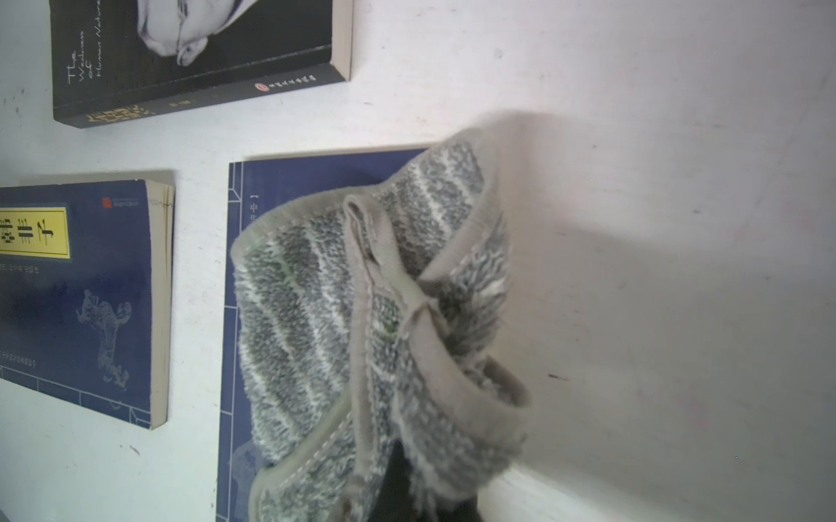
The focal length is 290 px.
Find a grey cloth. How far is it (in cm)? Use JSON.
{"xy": [372, 270], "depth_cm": 8.8}
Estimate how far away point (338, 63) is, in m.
0.126
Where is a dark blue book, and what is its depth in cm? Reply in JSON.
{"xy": [85, 236], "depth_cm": 18.0}
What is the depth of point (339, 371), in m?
0.105
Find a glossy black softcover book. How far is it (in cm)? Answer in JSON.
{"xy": [143, 57], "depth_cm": 16.1}
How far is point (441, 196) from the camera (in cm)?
9.3
